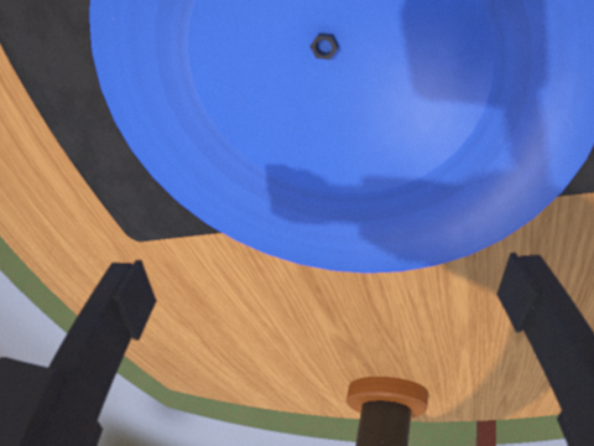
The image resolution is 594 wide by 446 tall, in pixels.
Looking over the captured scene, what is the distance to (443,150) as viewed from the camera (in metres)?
0.153

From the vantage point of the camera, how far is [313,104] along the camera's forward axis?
0.510ft

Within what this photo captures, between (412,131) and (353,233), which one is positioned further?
(353,233)

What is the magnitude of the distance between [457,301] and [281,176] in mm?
146

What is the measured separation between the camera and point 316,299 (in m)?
0.269

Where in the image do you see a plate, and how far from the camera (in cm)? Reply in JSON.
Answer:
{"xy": [363, 123], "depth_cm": 15.5}

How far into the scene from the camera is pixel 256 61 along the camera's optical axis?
14.7 cm

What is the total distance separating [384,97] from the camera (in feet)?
0.472

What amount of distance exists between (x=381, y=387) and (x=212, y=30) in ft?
1.097

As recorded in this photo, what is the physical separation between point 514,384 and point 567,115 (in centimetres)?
30.5

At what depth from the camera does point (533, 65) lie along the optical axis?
109 millimetres

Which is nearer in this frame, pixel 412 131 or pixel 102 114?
pixel 412 131

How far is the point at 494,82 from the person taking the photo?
0.406 ft

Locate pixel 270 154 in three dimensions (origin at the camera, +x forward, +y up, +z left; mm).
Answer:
(181, 34, 13)

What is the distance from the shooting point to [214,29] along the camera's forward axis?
14.1 cm

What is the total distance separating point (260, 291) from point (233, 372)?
216 millimetres

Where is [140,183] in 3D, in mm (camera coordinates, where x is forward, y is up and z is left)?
(229, 25, 104)

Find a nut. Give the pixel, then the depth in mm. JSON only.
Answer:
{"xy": [319, 51], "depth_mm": 135}

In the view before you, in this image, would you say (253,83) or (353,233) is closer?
(253,83)
